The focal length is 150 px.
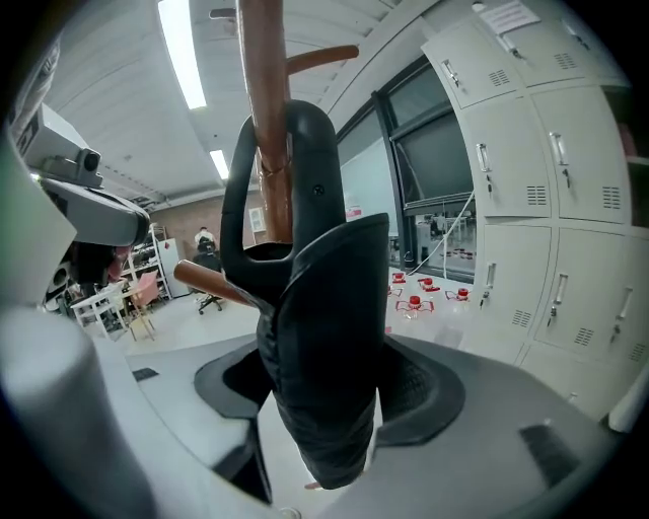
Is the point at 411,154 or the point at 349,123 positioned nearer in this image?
the point at 411,154

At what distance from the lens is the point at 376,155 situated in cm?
173.0

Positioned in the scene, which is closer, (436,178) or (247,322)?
(436,178)

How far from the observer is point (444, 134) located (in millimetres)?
934

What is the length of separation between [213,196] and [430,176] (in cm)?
483.7

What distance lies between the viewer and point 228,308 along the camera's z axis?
2.169 metres

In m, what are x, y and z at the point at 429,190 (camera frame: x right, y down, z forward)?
(1.075, -0.701, 1.341)

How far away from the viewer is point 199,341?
4.407 ft

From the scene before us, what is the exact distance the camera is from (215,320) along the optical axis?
1797 mm

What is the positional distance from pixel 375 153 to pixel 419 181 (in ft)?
2.427

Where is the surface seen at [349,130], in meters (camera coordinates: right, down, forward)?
(0.368, -2.060, 2.038)

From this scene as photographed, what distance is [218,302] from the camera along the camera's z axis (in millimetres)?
2381

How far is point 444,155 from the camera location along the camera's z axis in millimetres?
1038

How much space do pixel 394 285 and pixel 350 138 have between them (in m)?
2.377

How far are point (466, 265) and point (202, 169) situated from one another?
4878 mm

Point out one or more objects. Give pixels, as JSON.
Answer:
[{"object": "folded umbrella", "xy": [326, 334]}, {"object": "pole", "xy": [267, 91]}, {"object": "peg", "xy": [213, 284]}]

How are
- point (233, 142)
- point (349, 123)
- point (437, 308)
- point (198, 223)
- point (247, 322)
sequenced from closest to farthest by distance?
1. point (437, 308)
2. point (247, 322)
3. point (349, 123)
4. point (233, 142)
5. point (198, 223)

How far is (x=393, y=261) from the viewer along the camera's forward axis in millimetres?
2072
